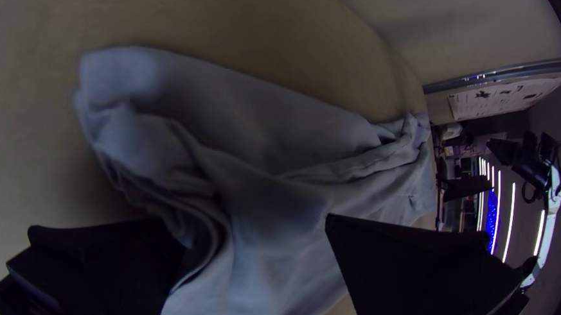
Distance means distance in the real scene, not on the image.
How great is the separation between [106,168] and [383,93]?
40.7cm

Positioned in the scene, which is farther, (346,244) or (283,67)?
(283,67)

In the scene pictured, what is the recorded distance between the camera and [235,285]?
0.11m

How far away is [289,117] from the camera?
15.1 centimetres

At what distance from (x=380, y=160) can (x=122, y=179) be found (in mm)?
225

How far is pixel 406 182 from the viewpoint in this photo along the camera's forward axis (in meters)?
0.27

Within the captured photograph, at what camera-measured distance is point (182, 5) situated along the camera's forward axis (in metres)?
0.12

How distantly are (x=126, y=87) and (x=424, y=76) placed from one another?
0.91 meters

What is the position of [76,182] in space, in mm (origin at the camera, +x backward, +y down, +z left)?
(-74, 12, 98)

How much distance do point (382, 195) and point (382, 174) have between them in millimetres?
24

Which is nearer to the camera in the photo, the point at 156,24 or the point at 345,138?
the point at 156,24

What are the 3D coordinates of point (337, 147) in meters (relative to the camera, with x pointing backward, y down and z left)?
(-0.180, -0.009, -0.047)

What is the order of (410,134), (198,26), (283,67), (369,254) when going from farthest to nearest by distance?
(410,134) > (283,67) > (198,26) > (369,254)

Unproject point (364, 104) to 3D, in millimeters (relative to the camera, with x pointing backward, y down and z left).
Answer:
(-287, -73, -117)

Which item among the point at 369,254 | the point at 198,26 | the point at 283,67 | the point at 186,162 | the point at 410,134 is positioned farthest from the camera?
the point at 410,134

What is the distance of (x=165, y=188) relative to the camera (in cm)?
9.1

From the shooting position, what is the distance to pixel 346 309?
0.702ft

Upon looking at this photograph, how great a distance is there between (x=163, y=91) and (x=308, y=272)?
0.15 metres

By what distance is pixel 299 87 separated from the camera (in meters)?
0.19

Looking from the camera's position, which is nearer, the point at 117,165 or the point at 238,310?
the point at 117,165

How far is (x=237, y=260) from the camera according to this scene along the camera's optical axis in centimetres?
11.1

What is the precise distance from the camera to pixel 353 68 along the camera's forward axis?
28.2 centimetres

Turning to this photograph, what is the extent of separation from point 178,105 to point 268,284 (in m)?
0.12
